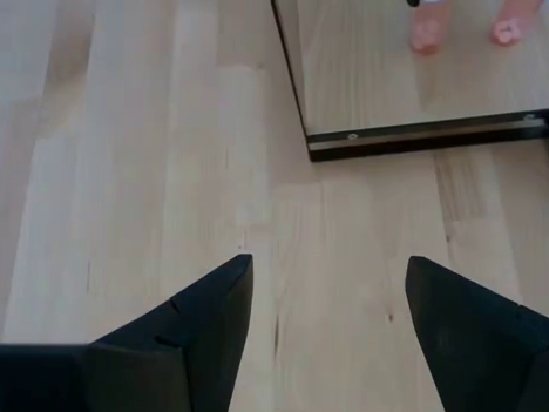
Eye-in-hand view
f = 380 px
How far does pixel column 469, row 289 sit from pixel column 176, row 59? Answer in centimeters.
37.8 cm
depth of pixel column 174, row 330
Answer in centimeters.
6.4 cm
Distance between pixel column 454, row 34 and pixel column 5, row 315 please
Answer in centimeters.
44.2 cm
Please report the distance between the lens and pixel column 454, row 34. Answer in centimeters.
28.8 cm
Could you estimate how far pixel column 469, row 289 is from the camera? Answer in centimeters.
8.0 cm
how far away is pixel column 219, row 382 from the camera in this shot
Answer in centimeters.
7.8 cm
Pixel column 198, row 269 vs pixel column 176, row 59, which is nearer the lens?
Pixel column 198, row 269
